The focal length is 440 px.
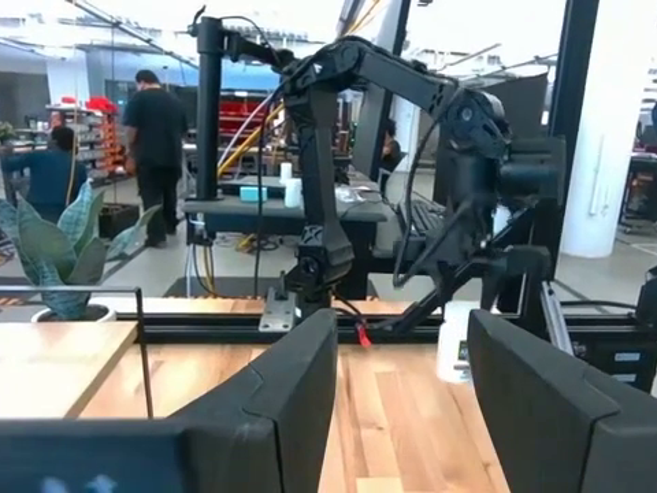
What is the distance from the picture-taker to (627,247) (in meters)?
4.387

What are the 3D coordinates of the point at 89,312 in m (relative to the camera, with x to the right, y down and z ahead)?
(-0.314, 0.088, 0.608)

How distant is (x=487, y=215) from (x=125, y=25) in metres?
4.967

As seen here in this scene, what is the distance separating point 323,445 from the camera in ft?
0.289

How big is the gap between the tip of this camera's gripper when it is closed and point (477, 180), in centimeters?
43.6

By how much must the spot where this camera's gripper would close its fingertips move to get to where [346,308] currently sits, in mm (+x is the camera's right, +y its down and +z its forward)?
(15, 89, 670)

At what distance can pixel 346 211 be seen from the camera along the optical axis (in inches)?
38.47

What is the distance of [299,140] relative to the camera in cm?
64.1

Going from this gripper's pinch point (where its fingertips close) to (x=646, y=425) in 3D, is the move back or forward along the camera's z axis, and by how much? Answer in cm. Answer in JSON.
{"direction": "back", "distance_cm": 5.6}

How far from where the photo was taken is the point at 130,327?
40.4cm

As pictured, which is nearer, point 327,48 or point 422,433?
point 422,433

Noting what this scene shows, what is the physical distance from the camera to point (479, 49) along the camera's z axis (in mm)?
4365

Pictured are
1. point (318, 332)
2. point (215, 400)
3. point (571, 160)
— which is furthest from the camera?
point (571, 160)

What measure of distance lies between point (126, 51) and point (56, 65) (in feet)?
2.200

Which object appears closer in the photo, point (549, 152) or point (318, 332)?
point (318, 332)

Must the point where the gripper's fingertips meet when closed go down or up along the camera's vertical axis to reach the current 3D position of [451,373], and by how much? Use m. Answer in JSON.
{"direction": "down", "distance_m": 0.148}

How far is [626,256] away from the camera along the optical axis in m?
4.061

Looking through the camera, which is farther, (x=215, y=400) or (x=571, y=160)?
(x=571, y=160)

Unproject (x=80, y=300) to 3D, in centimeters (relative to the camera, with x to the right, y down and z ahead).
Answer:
(-31.6, 6.9, 59.0)

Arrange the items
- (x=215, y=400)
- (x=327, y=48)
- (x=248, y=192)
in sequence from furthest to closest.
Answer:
(x=248, y=192), (x=327, y=48), (x=215, y=400)

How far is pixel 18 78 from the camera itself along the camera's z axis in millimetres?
4494

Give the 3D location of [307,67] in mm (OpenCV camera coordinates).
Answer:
(-27, -238, 597)

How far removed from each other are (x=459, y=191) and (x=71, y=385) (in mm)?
418

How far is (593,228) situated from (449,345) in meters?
3.890

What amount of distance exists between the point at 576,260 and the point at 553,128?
3.808m

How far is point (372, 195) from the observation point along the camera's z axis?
1.174 m

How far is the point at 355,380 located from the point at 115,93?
16.177ft
